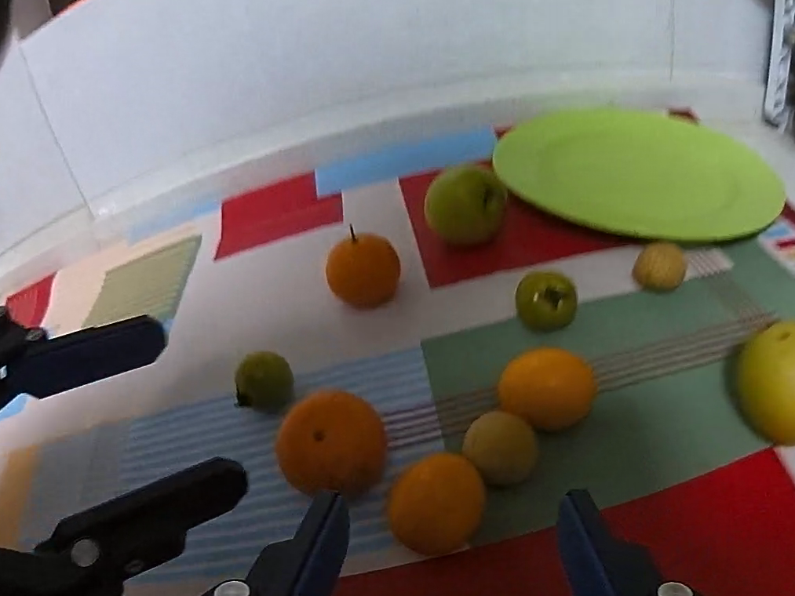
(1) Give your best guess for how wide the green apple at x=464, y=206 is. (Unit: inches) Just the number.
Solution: 1.9
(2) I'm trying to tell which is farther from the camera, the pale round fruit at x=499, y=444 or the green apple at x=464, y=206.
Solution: green apple
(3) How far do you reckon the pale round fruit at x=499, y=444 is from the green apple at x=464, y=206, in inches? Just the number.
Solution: 5.9
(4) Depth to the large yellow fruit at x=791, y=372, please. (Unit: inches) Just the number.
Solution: 5.7
